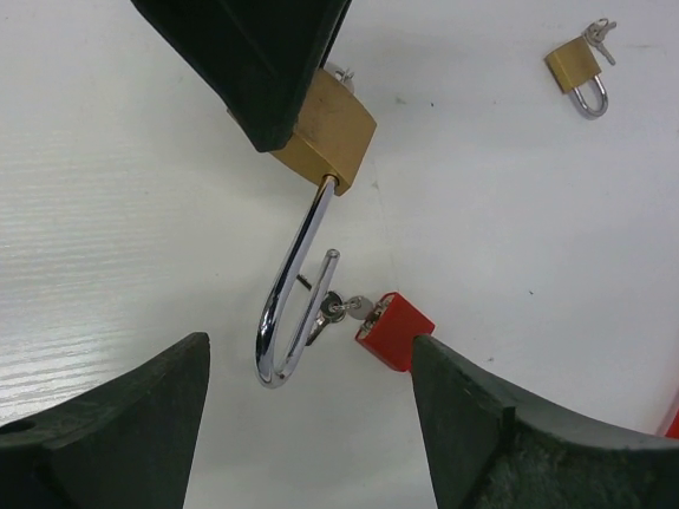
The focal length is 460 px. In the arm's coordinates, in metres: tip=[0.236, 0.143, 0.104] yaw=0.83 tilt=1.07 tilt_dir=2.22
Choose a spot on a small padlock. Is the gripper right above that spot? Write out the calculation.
Small padlock: pixel (573, 64)
Where the gripper would land: (252, 353)
Gap right in the picture ≈ 0.227 m
Gap up in the picture ≈ 0.206 m
Picture right, in the arm's axes = (cos(yaw), sin(yaw)) = (cos(0.83), sin(0.83)) = (0.675, 0.738)
Picture up, in the arm's axes = (-sin(yaw), cos(yaw)) = (-0.738, 0.675)
Move = gap right × picture right + gap up × picture up = 0.227 × (0.675, 0.738) + 0.206 × (-0.738, 0.675) = (0.001, 0.307) m
New position = tip + move = (0.236, 0.143) + (0.001, 0.307) = (0.237, 0.450) m
Length of the move = √(0.001² + 0.307²) = 0.307 m
Lined up (within 0.02 m)? 0.307 ≥ 0.02, so no
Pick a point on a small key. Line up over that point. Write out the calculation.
Small key: pixel (332, 313)
Where the gripper would land: (252, 353)
Gap right in the picture ≈ 0.043 m
Gap up in the picture ≈ 0.022 m
Picture right, in the arm's axes = (cos(yaw), sin(yaw)) = (cos(0.83), sin(0.83)) = (0.675, 0.738)
Picture up, in the arm's axes = (-sin(yaw), cos(yaw)) = (-0.738, 0.675)
Move = gap right × picture right + gap up × picture up = 0.043 × (0.675, 0.738) + 0.022 × (-0.738, 0.675) = (0.013, 0.047) m
New position = tip + move = (0.236, 0.143) + (0.013, 0.047) = (0.249, 0.190) m
Length of the move = √(0.013² + 0.047²) = 0.049 m
Lined up already (within 0.02 m)? 0.049 ≥ 0.02, so no
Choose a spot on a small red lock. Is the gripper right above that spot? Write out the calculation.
Small red lock: pixel (390, 330)
Where the gripper would land: (252, 353)
Gap right in the picture ≈ 0.071 m
Gap up in the picture ≈ 0.012 m
Picture right, in the arm's axes = (cos(yaw), sin(yaw)) = (cos(0.83), sin(0.83)) = (0.675, 0.738)
Picture up, in the arm's axes = (-sin(yaw), cos(yaw)) = (-0.738, 0.675)
Move = gap right × picture right + gap up × picture up = 0.071 × (0.675, 0.738) + 0.012 × (-0.738, 0.675) = (0.039, 0.060) m
New position = tip + move = (0.236, 0.143) + (0.039, 0.060) = (0.275, 0.203) m
Length of the move = √(0.039² + 0.060²) = 0.072 m
Lined up (within 0.02 m)? 0.072 ≥ 0.02, so no
